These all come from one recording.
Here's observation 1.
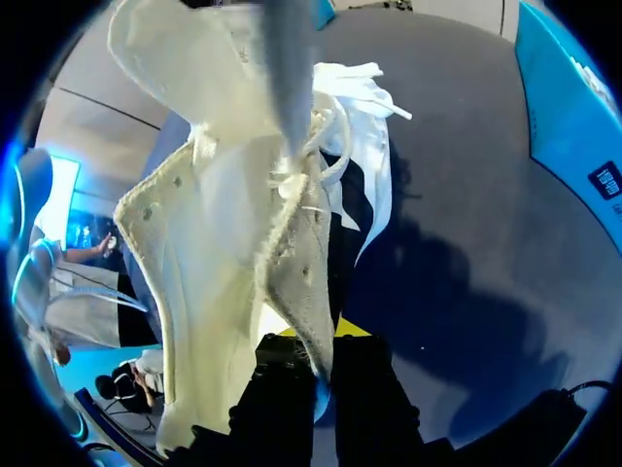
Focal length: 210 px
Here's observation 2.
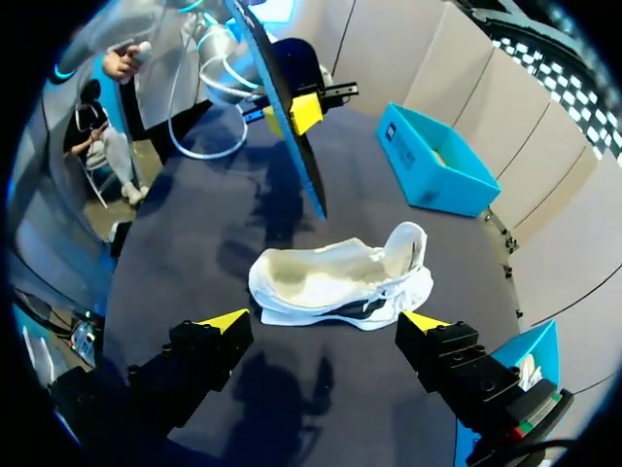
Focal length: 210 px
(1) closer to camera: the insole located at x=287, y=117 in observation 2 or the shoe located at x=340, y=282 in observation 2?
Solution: the insole
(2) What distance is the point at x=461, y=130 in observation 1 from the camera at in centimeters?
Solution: ~17 cm
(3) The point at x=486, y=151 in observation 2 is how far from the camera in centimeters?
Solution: ~162 cm
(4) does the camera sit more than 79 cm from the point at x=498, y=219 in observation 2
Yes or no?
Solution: yes
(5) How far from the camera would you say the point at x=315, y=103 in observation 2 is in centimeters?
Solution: ~14 cm
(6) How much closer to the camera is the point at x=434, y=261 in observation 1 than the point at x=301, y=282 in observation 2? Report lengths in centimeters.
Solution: 12 cm
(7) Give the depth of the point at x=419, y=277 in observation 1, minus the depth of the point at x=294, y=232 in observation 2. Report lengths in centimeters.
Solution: -19 cm
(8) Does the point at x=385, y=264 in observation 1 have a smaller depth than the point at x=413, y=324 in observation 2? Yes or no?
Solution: no
